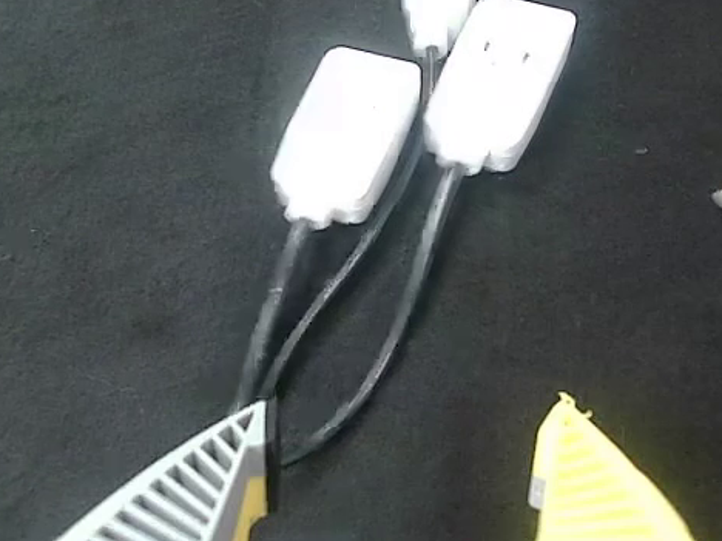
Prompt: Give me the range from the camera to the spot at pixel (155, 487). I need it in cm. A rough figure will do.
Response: 10 cm

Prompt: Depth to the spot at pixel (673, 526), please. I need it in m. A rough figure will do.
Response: 0.09 m

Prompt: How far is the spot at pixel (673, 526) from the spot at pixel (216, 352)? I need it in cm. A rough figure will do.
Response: 13 cm

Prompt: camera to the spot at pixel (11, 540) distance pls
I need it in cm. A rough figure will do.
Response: 18 cm

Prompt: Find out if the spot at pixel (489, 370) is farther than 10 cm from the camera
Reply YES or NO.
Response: YES

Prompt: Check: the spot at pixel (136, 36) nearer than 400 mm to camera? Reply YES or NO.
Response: YES

